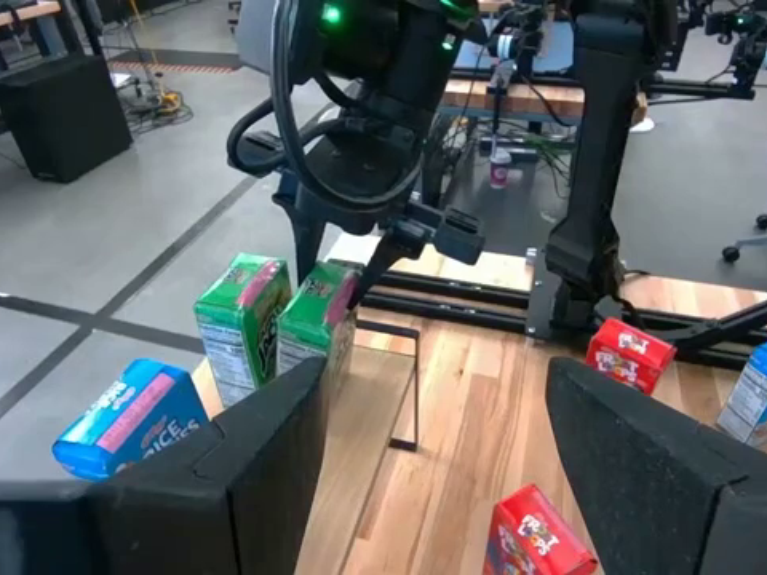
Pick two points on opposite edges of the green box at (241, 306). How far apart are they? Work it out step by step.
Physical span ≈ 12.2 cm
Edges: (222, 399), (252, 256)
Apparent span = √((252 - 222)² + (399 - 256)²) = 146 px
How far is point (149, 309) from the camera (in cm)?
214.1
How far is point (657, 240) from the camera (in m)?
2.37
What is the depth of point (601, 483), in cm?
8.4
